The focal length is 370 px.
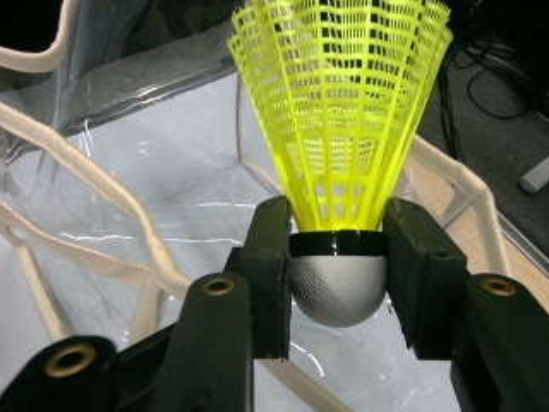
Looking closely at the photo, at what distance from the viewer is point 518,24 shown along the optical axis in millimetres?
1461

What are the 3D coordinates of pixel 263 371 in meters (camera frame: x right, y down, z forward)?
(-0.008, 0.133, 0.302)

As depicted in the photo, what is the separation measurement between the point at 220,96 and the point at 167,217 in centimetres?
16.7

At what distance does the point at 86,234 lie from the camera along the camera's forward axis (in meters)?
0.344

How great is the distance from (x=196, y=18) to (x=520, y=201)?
1270mm

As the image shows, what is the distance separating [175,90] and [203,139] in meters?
0.080

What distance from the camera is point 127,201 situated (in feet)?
0.474

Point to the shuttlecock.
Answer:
(338, 129)

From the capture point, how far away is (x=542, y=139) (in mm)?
1320

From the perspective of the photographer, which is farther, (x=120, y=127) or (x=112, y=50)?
(x=120, y=127)

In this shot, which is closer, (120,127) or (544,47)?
(120,127)

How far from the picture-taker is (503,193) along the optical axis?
1.192 metres

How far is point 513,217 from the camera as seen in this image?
1145 mm

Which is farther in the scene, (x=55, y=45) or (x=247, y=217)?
(x=247, y=217)

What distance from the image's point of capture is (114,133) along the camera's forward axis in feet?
1.343

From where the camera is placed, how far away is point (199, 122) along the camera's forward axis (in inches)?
16.73

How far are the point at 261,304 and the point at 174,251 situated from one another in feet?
0.938

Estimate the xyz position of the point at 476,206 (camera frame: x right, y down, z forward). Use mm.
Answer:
(86, 0, 152)
